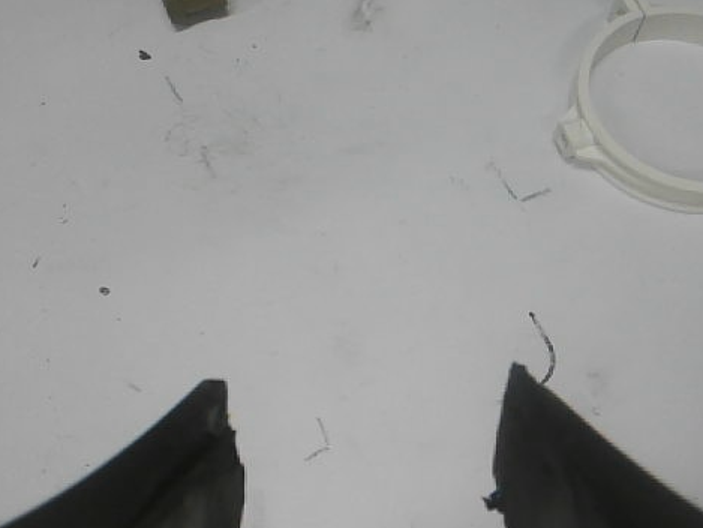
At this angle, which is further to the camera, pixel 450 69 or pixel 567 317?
pixel 450 69

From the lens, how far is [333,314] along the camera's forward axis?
1.139 feet

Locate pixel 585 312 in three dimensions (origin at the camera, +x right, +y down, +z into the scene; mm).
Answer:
(110, 23, 342)

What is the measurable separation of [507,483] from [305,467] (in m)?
0.21

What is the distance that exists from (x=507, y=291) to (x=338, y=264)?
0.271 ft

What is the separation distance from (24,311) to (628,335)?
0.926 feet

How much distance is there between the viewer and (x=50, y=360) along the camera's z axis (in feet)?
1.12

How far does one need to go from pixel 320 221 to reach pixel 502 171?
0.10 metres

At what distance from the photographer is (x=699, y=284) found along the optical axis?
1.134 ft

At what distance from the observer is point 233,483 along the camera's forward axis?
11.4 cm

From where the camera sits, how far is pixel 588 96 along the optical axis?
0.38 m

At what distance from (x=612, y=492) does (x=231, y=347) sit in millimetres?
273

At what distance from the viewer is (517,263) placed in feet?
1.16

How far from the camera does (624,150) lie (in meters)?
0.36

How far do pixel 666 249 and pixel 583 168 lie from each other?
58mm

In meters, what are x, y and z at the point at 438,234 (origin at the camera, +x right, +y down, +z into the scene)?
(0.043, -0.015, 0.363)

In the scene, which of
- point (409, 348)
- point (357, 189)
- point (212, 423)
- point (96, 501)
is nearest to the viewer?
point (96, 501)

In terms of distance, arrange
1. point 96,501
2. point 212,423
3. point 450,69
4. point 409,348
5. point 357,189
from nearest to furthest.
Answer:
point 96,501, point 212,423, point 409,348, point 357,189, point 450,69

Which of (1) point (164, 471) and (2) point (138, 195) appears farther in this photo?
(2) point (138, 195)

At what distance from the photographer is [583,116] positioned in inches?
14.74

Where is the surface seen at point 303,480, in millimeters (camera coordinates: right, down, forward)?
(-20, 92, 315)

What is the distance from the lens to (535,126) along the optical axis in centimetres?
38.9

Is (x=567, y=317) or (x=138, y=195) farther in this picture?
(x=138, y=195)
